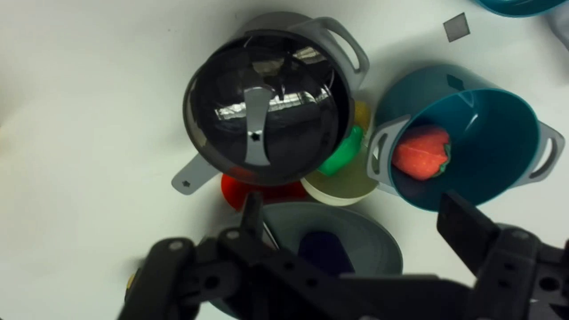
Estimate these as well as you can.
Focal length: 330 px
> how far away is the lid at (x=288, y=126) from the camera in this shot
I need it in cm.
22.6
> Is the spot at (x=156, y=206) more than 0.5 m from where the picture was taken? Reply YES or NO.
NO
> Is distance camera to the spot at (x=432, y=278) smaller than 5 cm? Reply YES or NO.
NO
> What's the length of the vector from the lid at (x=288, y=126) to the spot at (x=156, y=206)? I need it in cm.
24.4
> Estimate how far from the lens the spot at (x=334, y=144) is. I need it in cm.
24.1
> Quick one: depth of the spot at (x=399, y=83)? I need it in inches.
11.6
